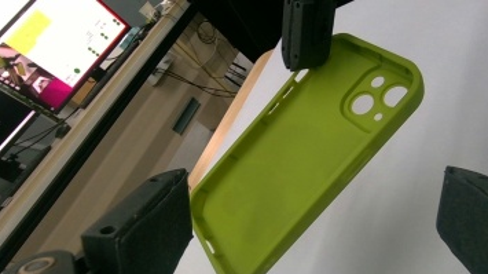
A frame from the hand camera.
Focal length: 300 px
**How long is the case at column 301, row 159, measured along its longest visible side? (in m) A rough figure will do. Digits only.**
0.16

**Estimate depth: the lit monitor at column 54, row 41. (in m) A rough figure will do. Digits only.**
1.47

